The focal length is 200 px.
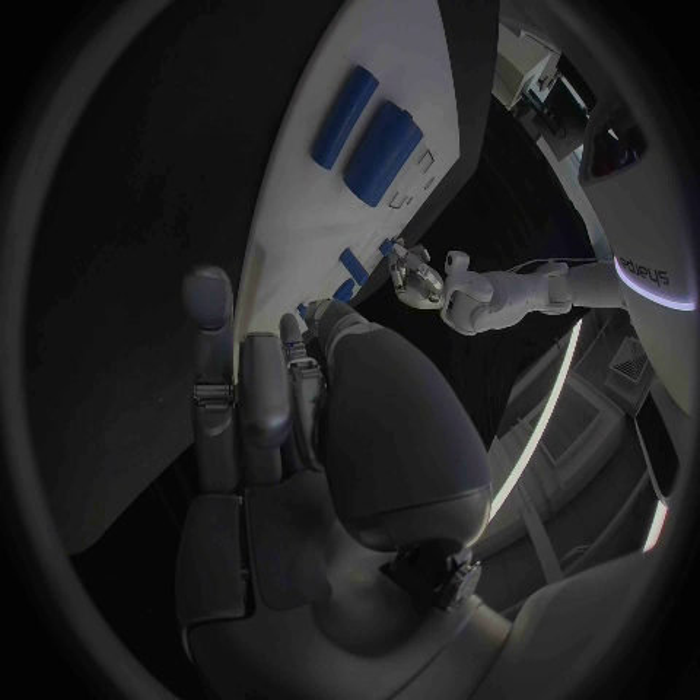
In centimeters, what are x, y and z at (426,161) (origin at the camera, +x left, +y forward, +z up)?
(-8.6, 16.0, 15.8)

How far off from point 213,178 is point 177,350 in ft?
0.34

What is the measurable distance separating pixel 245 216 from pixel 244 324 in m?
0.08

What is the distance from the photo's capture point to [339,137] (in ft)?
0.25

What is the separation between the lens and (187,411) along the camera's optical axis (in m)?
0.19

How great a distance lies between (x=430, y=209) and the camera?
463mm

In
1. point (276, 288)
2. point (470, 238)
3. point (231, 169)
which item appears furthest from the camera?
point (470, 238)

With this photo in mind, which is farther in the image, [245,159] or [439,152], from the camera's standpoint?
[439,152]

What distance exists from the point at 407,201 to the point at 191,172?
291 mm

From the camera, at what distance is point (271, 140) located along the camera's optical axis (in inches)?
2.70

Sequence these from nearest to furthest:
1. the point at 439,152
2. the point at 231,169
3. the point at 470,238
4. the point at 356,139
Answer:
the point at 231,169 → the point at 356,139 → the point at 439,152 → the point at 470,238

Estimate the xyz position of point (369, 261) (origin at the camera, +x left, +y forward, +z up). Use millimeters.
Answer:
(-49, 369, 136)

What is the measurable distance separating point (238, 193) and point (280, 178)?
2.3cm

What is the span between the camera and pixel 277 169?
0.08 m

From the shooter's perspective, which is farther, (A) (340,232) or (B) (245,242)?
(A) (340,232)

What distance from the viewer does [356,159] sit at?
0.11 metres

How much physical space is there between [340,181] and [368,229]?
123 millimetres

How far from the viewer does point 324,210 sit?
0.457ft

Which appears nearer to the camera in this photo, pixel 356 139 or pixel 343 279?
pixel 356 139

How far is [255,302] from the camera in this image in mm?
148

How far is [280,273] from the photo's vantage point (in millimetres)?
152

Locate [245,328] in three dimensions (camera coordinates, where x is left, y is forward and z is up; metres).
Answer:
(0.086, 0.160, 0.014)

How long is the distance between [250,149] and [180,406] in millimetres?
205
